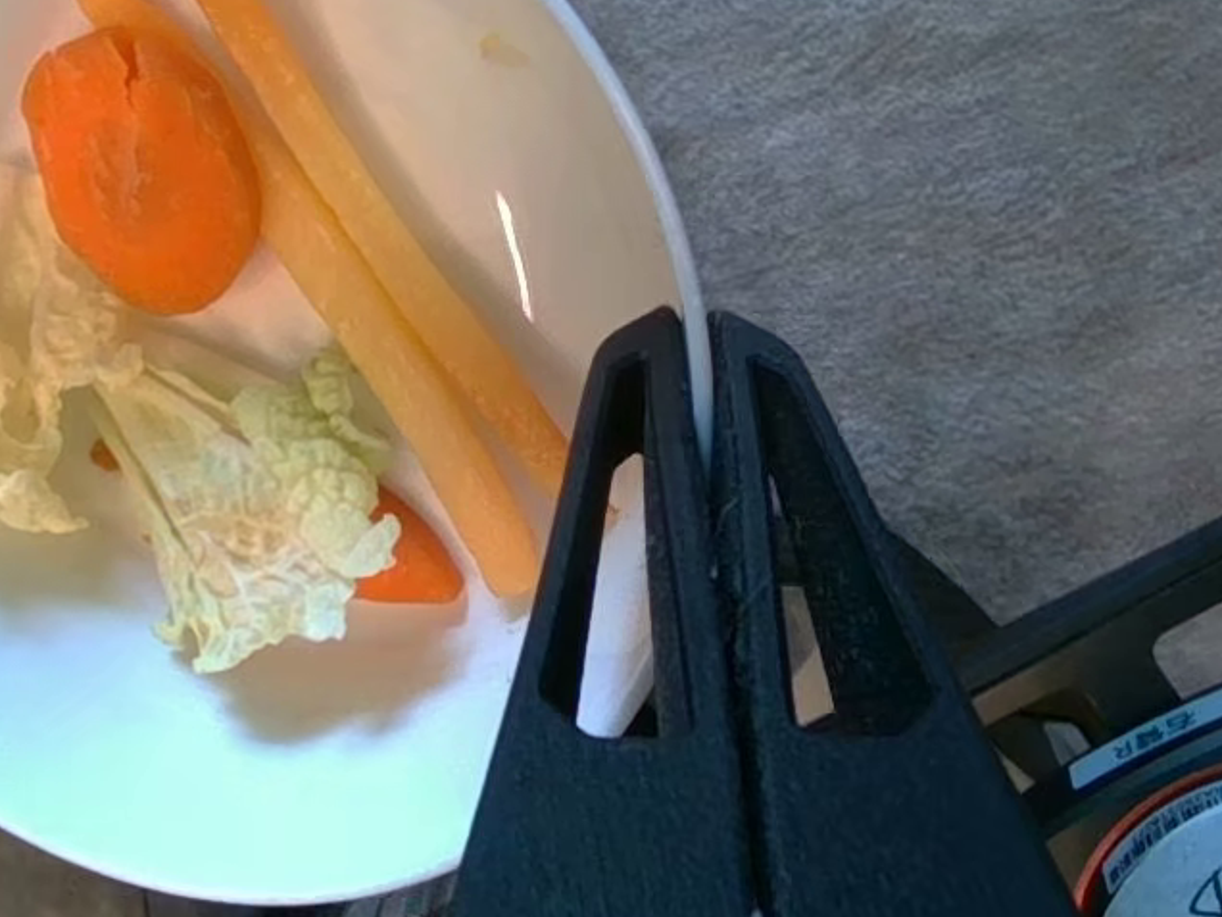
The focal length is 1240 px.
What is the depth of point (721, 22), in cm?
72.0
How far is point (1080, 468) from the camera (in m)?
0.78
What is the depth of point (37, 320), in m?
0.16
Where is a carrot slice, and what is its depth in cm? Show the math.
Position in the image: (143, 170)
Endpoints: (98, 26), (194, 312)
Apparent span = √((194 − 98)² + (312 − 26)²) = 302 px
Actual span ≈ 3.6 cm
Distance from the camera = focal length × actual span / apparent span = 1240 × 3.6 / 302 = 14.8 cm
